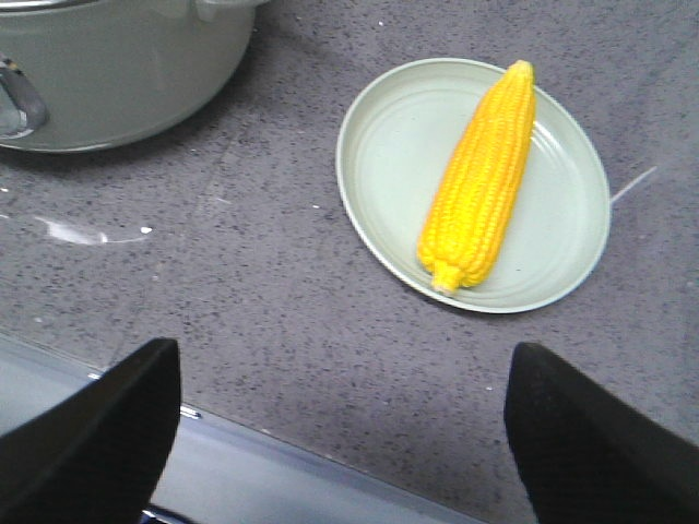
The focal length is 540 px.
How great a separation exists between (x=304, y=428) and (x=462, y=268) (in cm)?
13.4

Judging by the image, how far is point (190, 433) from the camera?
0.302 metres

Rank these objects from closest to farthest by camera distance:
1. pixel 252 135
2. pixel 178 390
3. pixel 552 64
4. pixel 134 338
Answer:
1. pixel 178 390
2. pixel 134 338
3. pixel 252 135
4. pixel 552 64

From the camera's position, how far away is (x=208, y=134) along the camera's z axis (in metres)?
0.378

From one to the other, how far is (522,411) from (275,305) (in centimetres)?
24.2

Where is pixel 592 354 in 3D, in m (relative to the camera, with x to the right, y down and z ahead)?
(0.165, 0.073, 0.370)

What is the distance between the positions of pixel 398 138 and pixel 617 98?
211mm

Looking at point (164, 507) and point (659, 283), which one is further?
point (659, 283)

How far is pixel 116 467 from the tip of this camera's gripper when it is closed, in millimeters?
49

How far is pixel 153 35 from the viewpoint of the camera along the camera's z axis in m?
0.271

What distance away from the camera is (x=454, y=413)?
0.336m

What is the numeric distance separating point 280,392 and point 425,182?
176 millimetres

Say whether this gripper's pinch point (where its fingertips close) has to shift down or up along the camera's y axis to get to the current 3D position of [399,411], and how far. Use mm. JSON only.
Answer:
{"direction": "down", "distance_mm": 70}

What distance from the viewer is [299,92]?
1.335ft

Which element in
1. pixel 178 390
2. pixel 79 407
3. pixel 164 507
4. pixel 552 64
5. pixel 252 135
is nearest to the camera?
pixel 79 407

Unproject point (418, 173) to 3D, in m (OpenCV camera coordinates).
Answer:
(0.050, -0.053, 0.390)

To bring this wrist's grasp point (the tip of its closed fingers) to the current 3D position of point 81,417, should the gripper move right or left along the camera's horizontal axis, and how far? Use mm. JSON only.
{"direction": "left", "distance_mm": 41}

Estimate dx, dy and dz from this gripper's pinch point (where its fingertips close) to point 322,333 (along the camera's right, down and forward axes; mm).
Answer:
(-17, 25, 219)

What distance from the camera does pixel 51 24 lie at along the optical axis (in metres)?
0.243

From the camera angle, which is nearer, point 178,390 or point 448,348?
point 178,390

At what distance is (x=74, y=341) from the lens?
311 millimetres

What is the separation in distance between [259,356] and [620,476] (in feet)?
0.878

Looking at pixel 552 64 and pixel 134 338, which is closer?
pixel 134 338

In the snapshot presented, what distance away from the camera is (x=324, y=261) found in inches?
14.13

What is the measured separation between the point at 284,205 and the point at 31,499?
31.0cm

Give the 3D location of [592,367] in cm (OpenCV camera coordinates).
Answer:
(16.3, 8.1, 36.7)

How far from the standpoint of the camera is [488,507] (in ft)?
1.048
